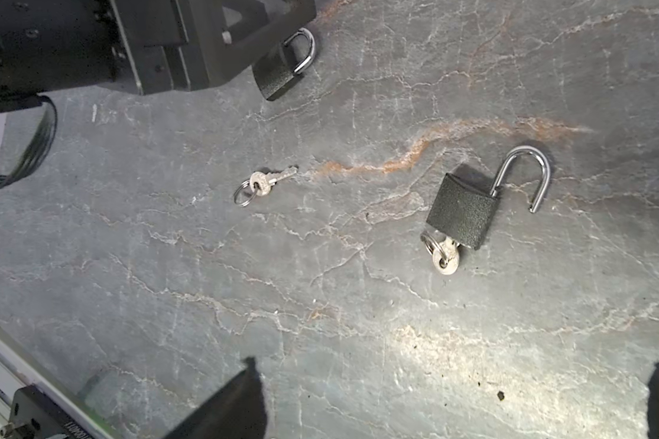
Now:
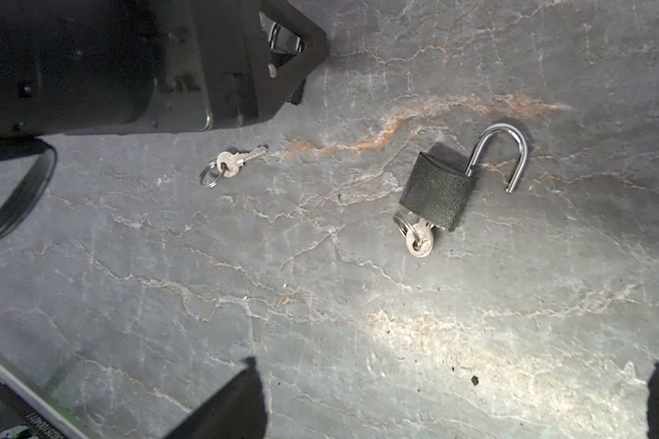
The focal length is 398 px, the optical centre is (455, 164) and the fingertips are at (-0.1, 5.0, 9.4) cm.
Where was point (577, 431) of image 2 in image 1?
out of view
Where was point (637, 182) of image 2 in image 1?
[658, 203]
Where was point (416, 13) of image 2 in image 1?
[441, 40]
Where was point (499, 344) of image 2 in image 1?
[524, 360]
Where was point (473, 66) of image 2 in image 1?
[496, 90]
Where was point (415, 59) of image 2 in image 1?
[440, 83]
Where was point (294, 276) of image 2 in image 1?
[323, 291]
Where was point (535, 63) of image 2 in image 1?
[556, 87]
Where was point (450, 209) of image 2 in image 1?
[475, 228]
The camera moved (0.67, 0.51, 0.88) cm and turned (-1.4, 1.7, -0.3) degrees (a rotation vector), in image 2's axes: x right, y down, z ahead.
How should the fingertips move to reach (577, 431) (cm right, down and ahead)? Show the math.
Same point in image 1: out of view, so can't triangulate
Estimated depth ≈ 18.3 cm
Right of the camera ≈ 5.6 cm
Down from the camera ≈ 11.5 cm
From the fingertips = (right, down, depth) - fingertips = (5.6, 11.5, 18.3) - (-0.1, 5.0, 9.4) = (5.7, 6.5, 8.9) cm
Between the fingers? no
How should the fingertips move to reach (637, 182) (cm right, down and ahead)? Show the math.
Same point in image 1: (658, 203)
Lens distortion: small, but non-square pixels can throw off triangulation
Estimated depth ≈ 17.9 cm
Right of the camera = (x - centre x) * depth / focal length = (637 - 455) * 17.9 / 398 = 8.2 cm
Down from the camera = (y - centre y) * depth / focal length = (182 - 164) * 17.9 / 398 = 0.8 cm
From the fingertips = (right, down, depth) - fingertips = (8.2, 0.8, 17.9) - (-0.1, 5.0, 9.4) = (8.3, -4.2, 8.5) cm
Between the fingers? no
